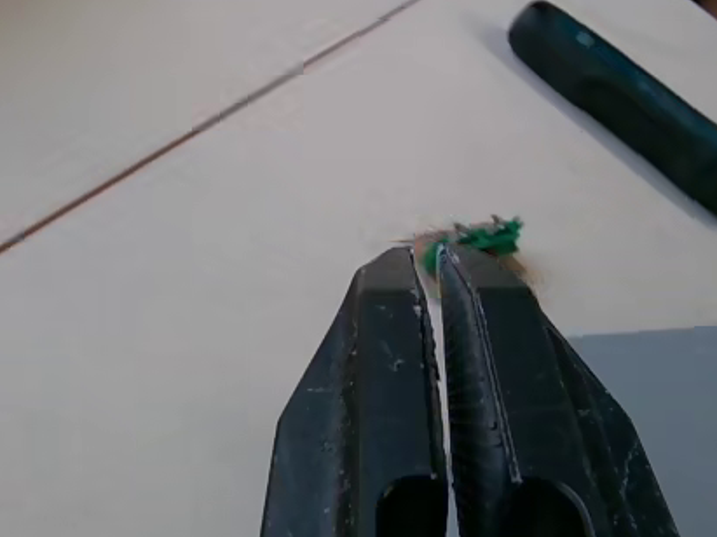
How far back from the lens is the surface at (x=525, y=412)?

6 cm

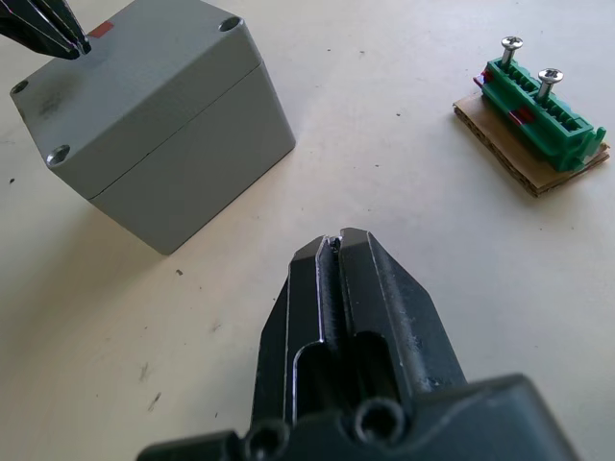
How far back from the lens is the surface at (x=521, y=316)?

10 cm

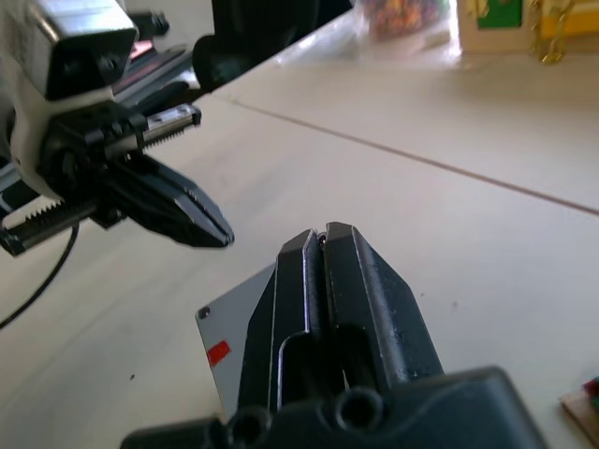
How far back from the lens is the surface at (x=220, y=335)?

15 cm

